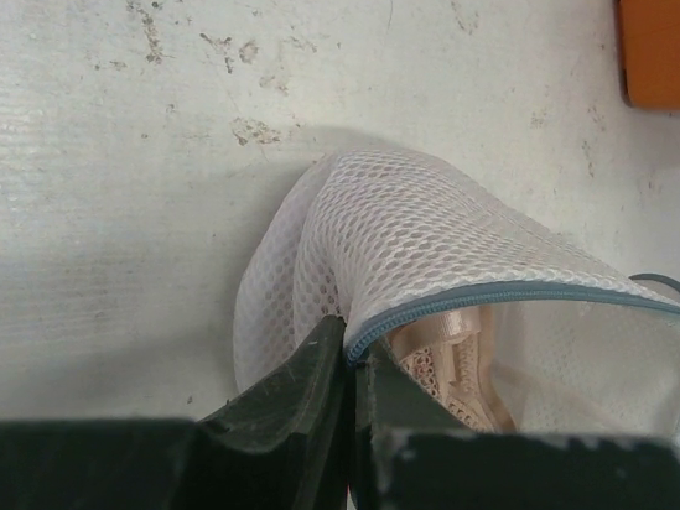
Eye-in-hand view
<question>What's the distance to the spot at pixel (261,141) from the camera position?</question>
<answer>22.8 centimetres</answer>
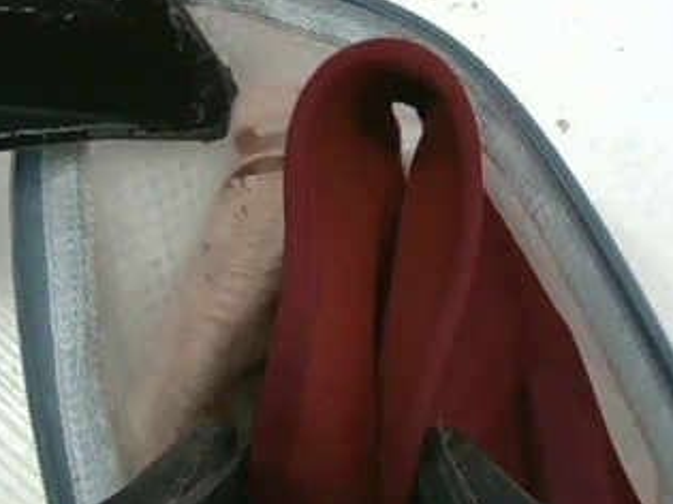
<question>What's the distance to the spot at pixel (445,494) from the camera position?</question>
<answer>10.7 centimetres</answer>
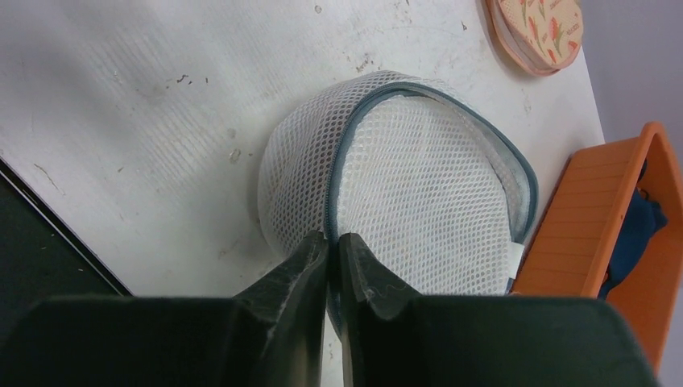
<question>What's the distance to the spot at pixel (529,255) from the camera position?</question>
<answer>47.9 centimetres</answer>
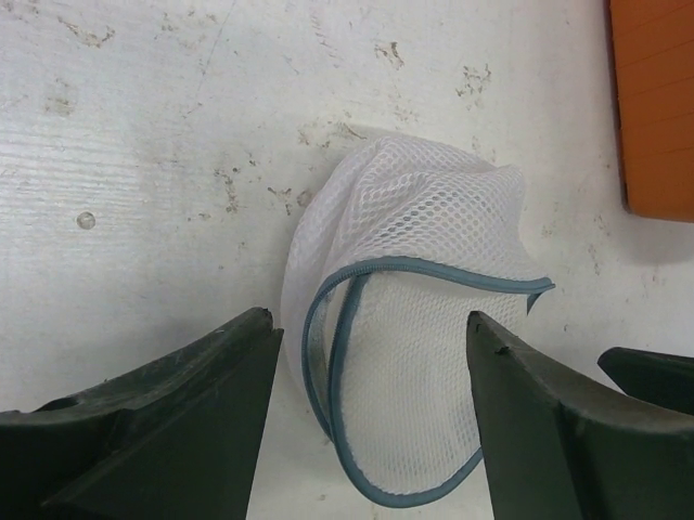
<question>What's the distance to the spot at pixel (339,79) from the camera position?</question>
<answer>26.1 centimetres</answer>
